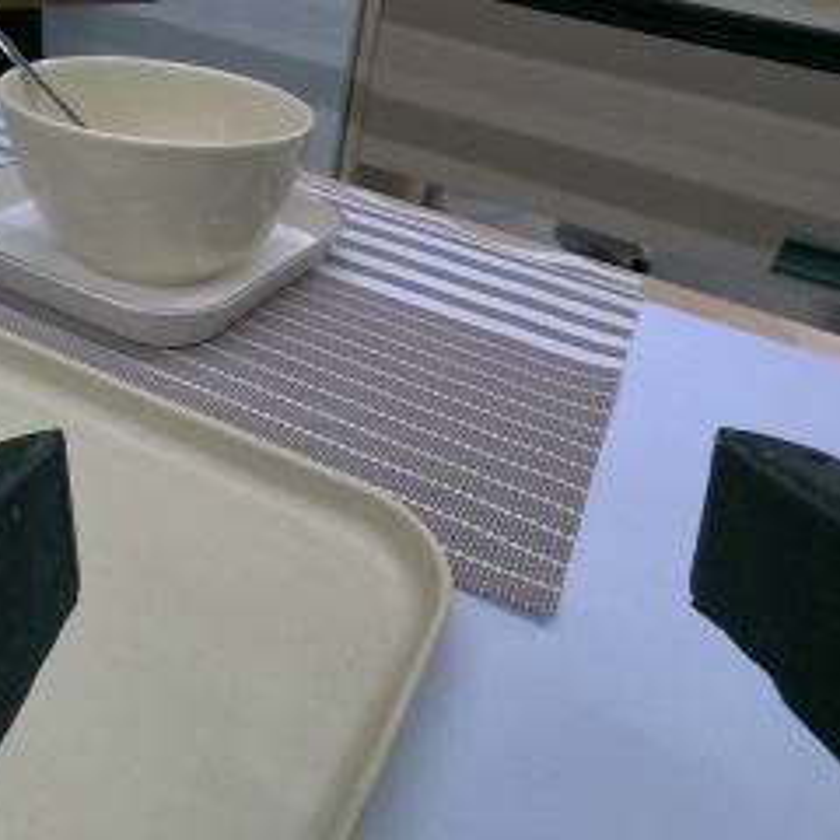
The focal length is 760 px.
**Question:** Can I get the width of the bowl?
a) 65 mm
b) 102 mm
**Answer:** b

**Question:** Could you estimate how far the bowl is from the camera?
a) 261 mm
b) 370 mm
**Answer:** a

